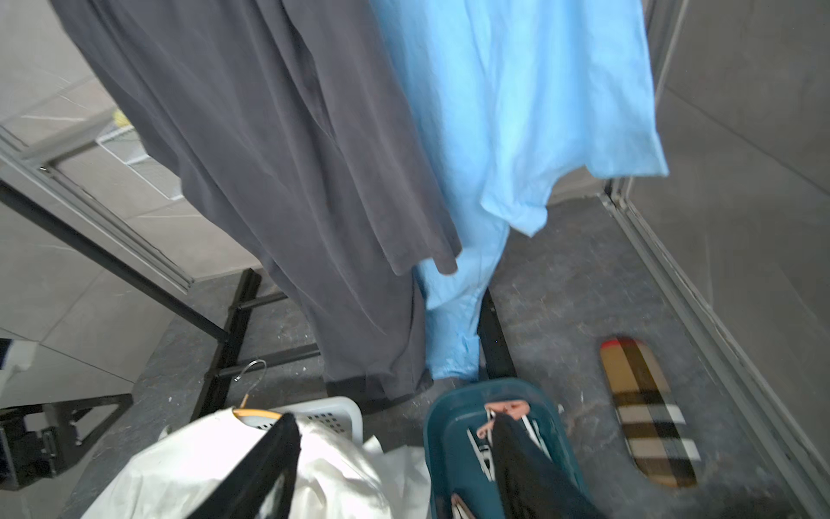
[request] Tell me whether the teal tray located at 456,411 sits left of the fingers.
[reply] no
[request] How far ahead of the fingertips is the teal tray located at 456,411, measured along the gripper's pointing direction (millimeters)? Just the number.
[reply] 225
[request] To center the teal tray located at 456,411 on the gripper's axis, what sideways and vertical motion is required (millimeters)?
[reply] 80 to the right / 286 down
